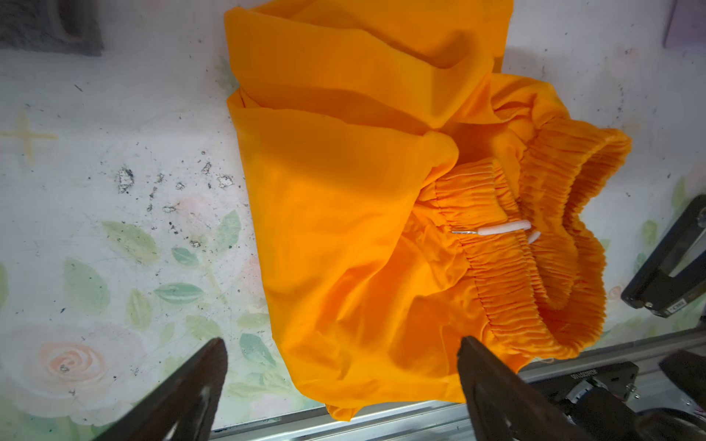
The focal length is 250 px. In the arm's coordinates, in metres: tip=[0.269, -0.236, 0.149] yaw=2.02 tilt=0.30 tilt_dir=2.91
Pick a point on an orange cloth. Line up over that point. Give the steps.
Orange cloth: pixel (398, 146)
Going straight down, the gripper lands at: (320, 267)
Error right in the picture ≈ 0.049 m
Error up in the picture ≈ 0.073 m
Picture right, in the arm's axes = (cos(yaw), sin(yaw)) = (cos(2.02), sin(2.02)) = (-0.434, 0.901)
Picture up, in the arm's axes = (-sin(yaw), cos(yaw)) = (-0.901, -0.434)
Move = error right · picture right + error up · picture up = 0.049 · (-0.434, 0.901) + 0.073 · (-0.901, -0.434) = (-0.087, 0.012) m
Target = tip + move = (0.269, -0.236) + (-0.087, 0.012) = (0.182, -0.224) m
Length of the move = √((-0.087)² + 0.012²) = 0.088 m
Lined up already (within 0.02 m)? 0.088 ≥ 0.02, so no
